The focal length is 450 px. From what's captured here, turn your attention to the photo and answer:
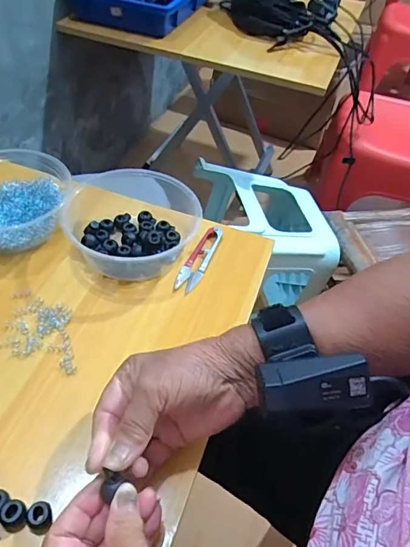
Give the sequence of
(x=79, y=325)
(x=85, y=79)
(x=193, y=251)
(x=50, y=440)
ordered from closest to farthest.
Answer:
(x=50, y=440) → (x=79, y=325) → (x=193, y=251) → (x=85, y=79)

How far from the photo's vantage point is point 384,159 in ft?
3.37

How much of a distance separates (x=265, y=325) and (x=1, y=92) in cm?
78.5

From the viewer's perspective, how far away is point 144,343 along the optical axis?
42.6 cm

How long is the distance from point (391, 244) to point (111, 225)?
27.02 inches

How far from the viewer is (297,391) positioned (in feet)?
0.90

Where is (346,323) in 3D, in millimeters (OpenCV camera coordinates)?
(96, 34, 311)

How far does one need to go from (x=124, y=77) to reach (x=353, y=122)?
0.66 metres

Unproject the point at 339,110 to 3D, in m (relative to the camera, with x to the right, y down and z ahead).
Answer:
(0.360, -0.439, 1.204)

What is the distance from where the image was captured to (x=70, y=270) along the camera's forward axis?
471mm

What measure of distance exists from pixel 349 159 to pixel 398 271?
0.78m

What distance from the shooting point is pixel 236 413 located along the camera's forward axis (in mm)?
326

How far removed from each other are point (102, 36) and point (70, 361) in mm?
788

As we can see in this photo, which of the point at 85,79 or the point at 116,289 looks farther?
the point at 85,79

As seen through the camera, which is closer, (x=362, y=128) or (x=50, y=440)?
(x=50, y=440)

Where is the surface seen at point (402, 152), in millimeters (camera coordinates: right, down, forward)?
(502, -308, 1151)

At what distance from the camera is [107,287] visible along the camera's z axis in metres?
0.46

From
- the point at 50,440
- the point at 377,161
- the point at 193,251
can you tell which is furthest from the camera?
the point at 377,161

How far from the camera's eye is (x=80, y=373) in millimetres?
394

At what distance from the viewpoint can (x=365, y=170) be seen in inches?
41.86

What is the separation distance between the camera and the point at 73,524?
0.28 m

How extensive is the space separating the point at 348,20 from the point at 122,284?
945 millimetres
